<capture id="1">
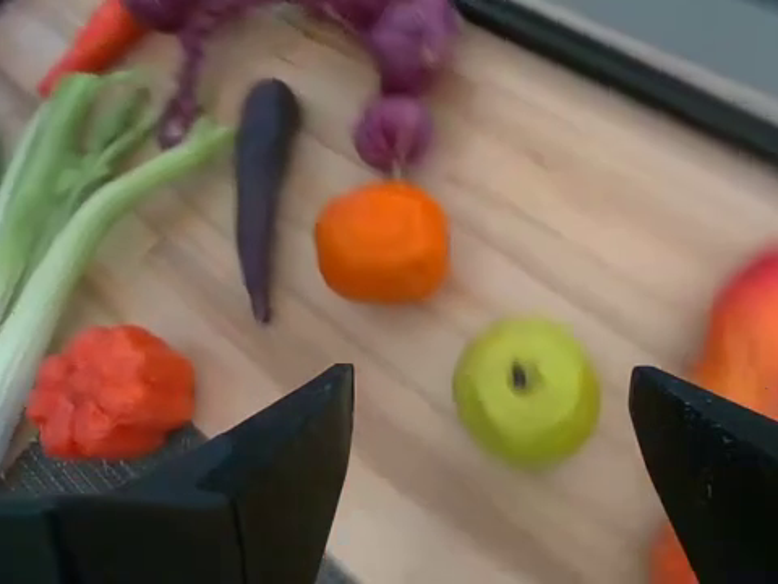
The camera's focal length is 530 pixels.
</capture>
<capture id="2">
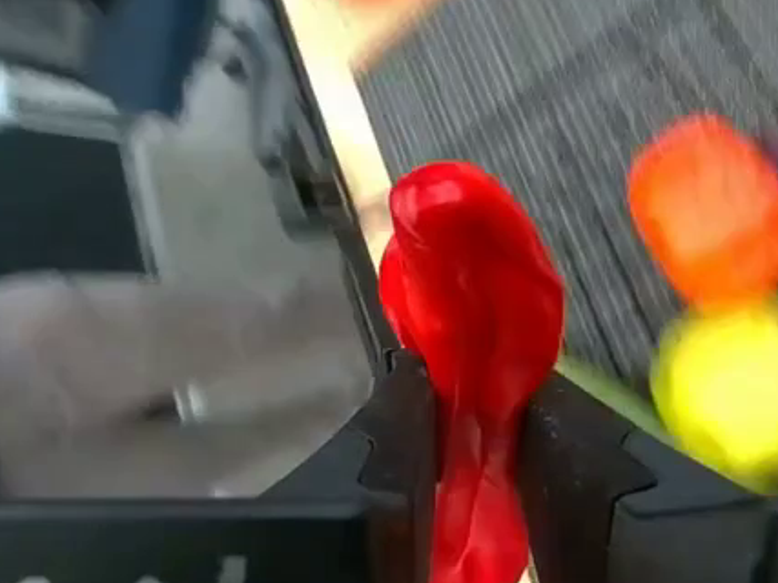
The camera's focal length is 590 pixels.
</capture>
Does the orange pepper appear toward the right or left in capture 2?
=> Right.
